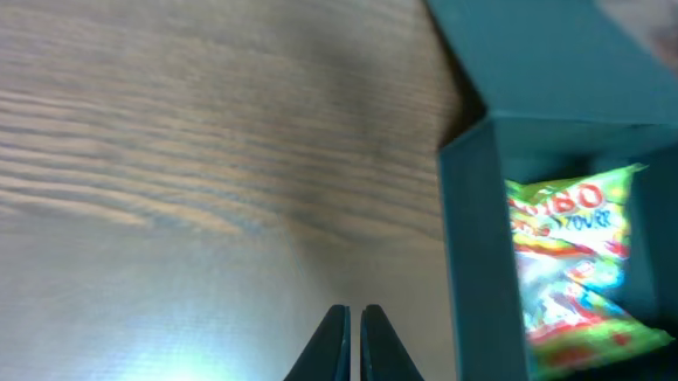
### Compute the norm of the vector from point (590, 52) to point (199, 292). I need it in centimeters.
~36.7 cm

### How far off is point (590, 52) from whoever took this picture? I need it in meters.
~0.316 m

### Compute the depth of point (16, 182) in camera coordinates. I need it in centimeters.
~24.8 cm

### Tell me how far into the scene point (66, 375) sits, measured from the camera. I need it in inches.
~9.1 in

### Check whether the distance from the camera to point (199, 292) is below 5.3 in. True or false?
false

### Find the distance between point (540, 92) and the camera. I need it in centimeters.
~26.0 cm

